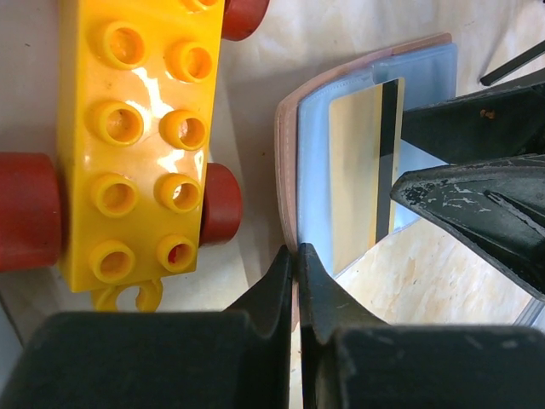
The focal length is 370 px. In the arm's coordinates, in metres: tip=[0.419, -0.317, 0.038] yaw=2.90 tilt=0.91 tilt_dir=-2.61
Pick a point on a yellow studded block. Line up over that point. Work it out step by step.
Yellow studded block: pixel (140, 44)
Where the gripper would land: (272, 240)
Offset right in the picture ≈ -0.063 m
Offset up in the picture ≈ 0.071 m
Picture right, in the arm's axes = (cos(yaw), sin(yaw)) = (cos(2.90), sin(2.90)) = (-0.971, 0.239)
Picture up, in the arm's axes = (-sin(yaw), cos(yaw)) = (-0.239, -0.971)
Move = offset right * picture right + offset up * picture up = -0.063 * (-0.971, 0.239) + 0.071 * (-0.239, -0.971) = (0.044, -0.084) m
New position = tip + move = (0.419, -0.317) + (0.044, -0.084) = (0.463, -0.401) m
Length of the move = sqrt(0.044^2 + (-0.084)^2) = 0.095 m
Lined up already (within 0.02 m)? 0.095 >= 0.02, so no
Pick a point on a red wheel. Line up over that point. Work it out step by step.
Red wheel: pixel (17, 175)
Where the gripper would land: (272, 240)
Offset right in the picture ≈ -0.086 m
Offset up in the picture ≈ 0.045 m
Picture right, in the arm's axes = (cos(yaw), sin(yaw)) = (cos(2.90), sin(2.90)) = (-0.971, 0.239)
Picture up, in the arm's axes = (-sin(yaw), cos(yaw)) = (-0.239, -0.971)
Move = offset right * picture right + offset up * picture up = -0.086 * (-0.971, 0.239) + 0.045 * (-0.239, -0.971) = (0.073, -0.064) m
New position = tip + move = (0.419, -0.317) + (0.073, -0.064) = (0.492, -0.381) m
Length of the move = sqrt(0.073^2 + (-0.064)^2) = 0.097 m
Lined up already (within 0.02 m)? 0.097 >= 0.02, so no
